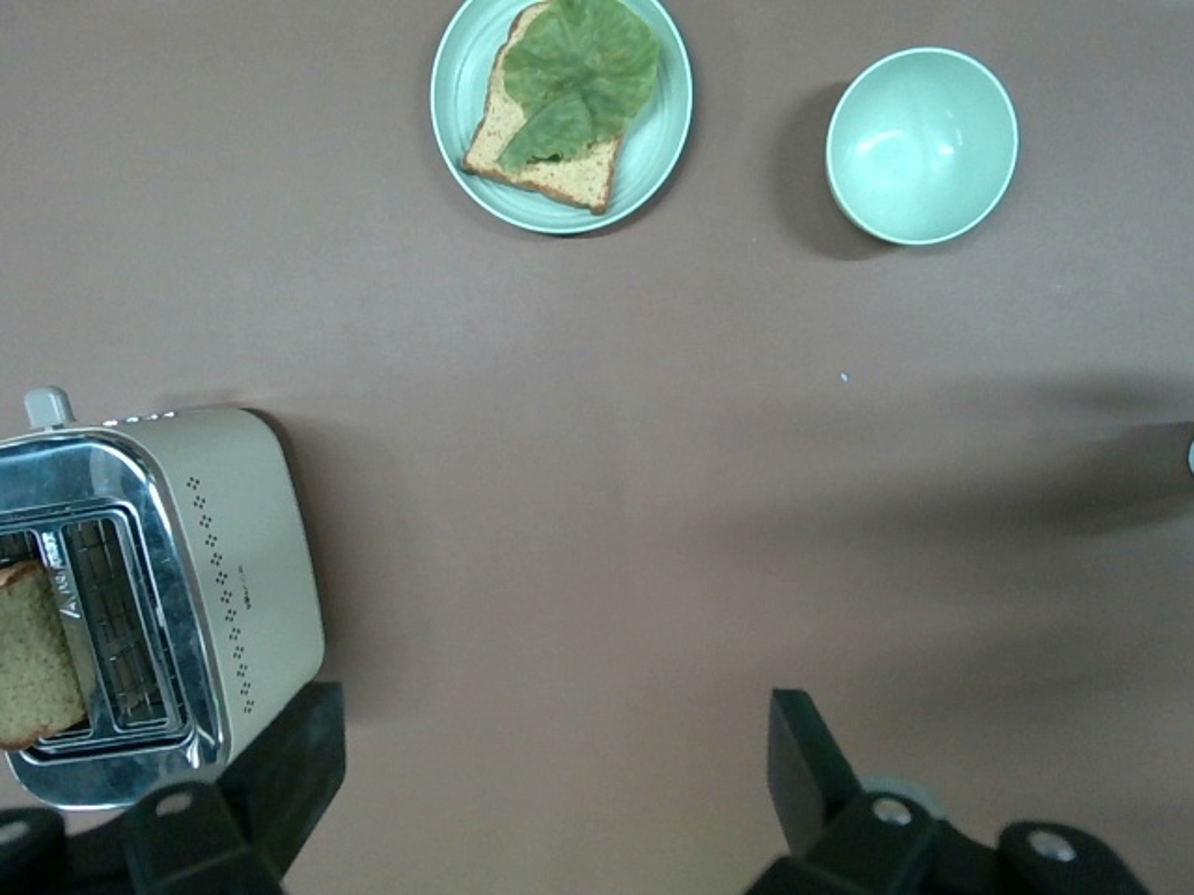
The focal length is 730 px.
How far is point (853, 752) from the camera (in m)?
0.636
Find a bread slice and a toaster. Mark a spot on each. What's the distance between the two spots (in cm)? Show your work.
Bread slice: at (38, 660), depth ≈ 45.2 cm
Toaster: at (178, 597), depth ≈ 44.8 cm
Difference across the image ≈ 10.0 cm
Depth difference = 45.2 − 44.8 = 0.4 cm
Total distance = √(difference across the image² + depth difference²) = √(10.0² + 0.4²) = 10.0 cm
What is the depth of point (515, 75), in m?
0.536
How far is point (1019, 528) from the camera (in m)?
0.602
